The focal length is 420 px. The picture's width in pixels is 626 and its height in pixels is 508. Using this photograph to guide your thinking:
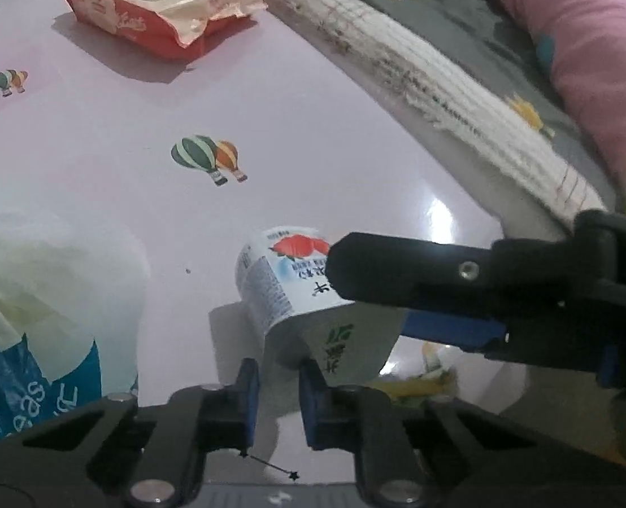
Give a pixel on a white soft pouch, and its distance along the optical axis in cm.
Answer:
(290, 280), 13.2 cm

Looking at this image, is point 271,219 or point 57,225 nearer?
point 57,225

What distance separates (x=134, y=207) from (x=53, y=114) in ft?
0.398

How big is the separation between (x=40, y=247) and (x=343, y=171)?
19.6 centimetres

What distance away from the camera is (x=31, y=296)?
0.120 meters

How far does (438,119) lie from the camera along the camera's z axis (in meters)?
0.308

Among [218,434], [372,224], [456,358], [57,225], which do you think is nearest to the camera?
[218,434]

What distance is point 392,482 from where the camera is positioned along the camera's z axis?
0.061 m

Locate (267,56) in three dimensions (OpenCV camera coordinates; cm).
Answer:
(-3.5, -16.6, 32.7)

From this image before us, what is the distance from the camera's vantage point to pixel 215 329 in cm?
20.4

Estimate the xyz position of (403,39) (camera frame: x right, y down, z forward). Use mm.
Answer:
(82, -186, 330)

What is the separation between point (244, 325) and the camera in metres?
0.208

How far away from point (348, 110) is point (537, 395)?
0.236 m

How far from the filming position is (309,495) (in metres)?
0.059

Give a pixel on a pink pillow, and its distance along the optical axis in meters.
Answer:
(601, 32), 0.322 meters

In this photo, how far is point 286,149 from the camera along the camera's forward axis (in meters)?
0.276

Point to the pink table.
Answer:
[104,156]

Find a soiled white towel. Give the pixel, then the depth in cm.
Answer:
(387,32), 33.1 cm

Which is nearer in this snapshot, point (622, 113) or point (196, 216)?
point (196, 216)

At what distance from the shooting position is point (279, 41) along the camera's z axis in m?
0.340

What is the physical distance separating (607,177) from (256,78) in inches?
13.34
